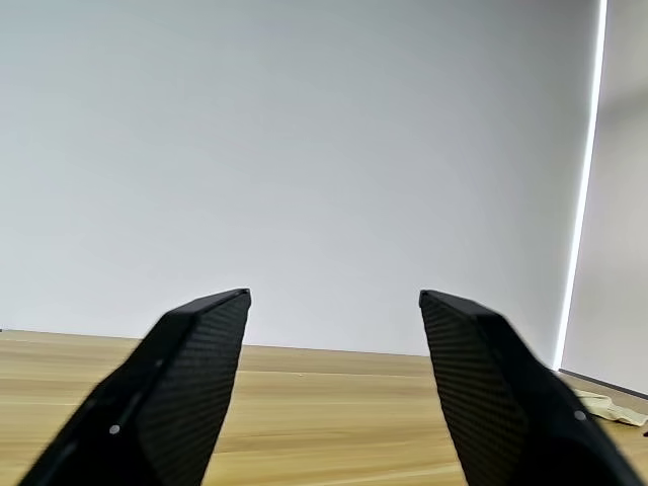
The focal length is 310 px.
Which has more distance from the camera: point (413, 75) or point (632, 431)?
Point (413, 75)
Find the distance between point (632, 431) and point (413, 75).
About 921 millimeters
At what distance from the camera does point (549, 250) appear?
About 977 millimeters
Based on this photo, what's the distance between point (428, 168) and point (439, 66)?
About 269 millimeters
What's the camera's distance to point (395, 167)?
About 817 millimeters
